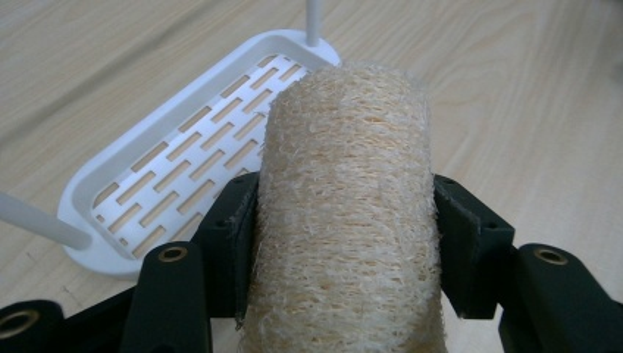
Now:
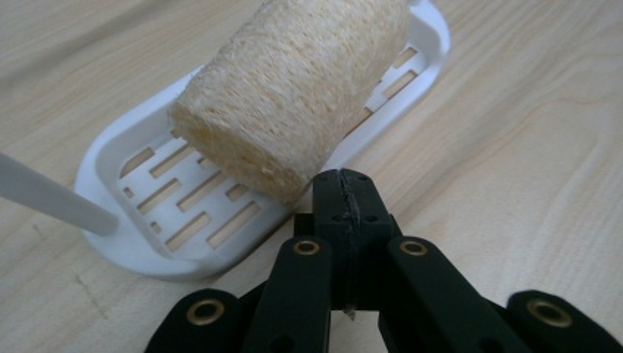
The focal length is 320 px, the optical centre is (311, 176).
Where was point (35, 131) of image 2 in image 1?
[23, 181]
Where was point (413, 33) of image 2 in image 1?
[317, 66]
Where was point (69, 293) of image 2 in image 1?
[60, 300]
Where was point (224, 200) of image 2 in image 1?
[175, 215]
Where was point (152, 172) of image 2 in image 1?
[118, 201]
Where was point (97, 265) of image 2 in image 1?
[80, 276]
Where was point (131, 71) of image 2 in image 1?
[96, 124]
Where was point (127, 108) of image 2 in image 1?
[95, 153]
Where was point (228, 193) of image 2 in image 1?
[179, 209]
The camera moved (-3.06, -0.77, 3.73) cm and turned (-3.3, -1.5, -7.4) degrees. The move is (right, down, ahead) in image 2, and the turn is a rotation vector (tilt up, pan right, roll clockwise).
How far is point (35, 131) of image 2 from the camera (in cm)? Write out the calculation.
In image 1: (23, 181)
Lens distortion: small
Corrected for the turn = (23, 181) rotated by (3.3, 1.5, 7.4) degrees = (40, 127)
Parallax in x = 40 − 35 = 5 px, too small to triangulate
Depth by eye ≈ 12.9 cm
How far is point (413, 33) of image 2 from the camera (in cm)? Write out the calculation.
In image 1: (317, 66)
Lens distortion: small
Corrected for the turn = (317, 66) rotated by (3.3, 1.5, 7.4) degrees = (341, 47)
Parallax in x = 341 − 413 = -72 px
Pixels from centre = 341 − 311 = 30 px
Depth = (focal length × move right − pixels from centre × move ahead) ÷ parallax = (320 × (-3.06) − 30 × 3.73) ÷ (-72) = (-979.2 − 111.9) ÷ (-72) = -1091.1 ÷ (-72) = 15.2 cm
